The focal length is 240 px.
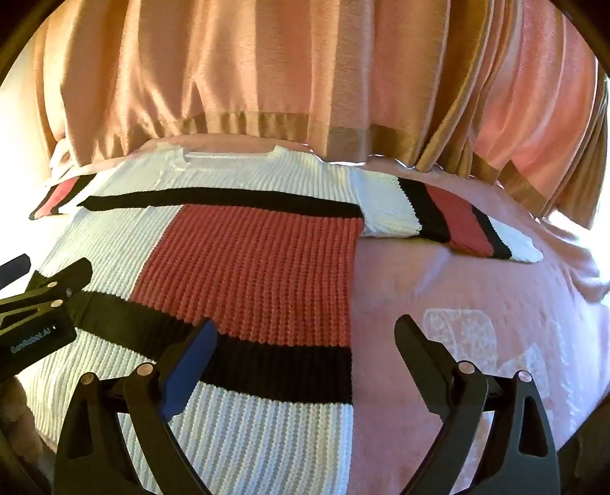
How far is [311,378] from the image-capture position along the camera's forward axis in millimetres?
159

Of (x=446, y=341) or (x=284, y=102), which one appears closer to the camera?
(x=446, y=341)

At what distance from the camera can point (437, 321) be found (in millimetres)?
209

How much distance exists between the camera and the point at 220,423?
0.421 feet

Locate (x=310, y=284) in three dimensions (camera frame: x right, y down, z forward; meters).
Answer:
(0.005, 0.025, 0.216)

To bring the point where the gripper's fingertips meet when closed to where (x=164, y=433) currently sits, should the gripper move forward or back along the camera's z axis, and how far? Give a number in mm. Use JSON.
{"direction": "back", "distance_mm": 88}

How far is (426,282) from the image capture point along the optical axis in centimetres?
24.1

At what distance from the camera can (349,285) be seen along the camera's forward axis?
21.5 cm

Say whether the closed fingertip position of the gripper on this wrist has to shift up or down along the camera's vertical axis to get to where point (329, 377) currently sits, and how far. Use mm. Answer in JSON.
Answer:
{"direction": "down", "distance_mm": 53}

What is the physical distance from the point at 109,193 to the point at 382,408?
50.2 cm

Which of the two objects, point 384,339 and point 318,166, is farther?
point 318,166

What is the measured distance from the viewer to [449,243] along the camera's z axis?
0.278 m

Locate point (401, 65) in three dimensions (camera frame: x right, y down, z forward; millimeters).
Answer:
(174, -349, 297)

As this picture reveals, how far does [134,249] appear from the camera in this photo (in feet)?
0.747

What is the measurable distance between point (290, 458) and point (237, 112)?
0.559 m

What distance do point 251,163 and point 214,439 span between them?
1.293 ft

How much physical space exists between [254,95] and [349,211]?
32.5 cm

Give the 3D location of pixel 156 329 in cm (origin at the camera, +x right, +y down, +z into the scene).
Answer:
(-12.9, 6.2, 16.9)

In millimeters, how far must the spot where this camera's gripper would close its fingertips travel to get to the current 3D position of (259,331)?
70

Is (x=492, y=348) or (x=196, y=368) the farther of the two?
(x=492, y=348)

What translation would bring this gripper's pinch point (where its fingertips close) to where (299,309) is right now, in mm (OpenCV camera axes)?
(-6, 8, 69)

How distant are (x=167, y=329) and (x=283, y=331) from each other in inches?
4.00

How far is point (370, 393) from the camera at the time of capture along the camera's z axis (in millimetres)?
162

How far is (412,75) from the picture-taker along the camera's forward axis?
30.4cm

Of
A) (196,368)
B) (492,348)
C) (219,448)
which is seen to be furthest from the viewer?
(492,348)

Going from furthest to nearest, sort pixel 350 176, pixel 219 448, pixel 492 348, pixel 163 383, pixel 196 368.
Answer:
pixel 350 176
pixel 492 348
pixel 219 448
pixel 196 368
pixel 163 383

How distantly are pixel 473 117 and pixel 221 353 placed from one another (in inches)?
23.66
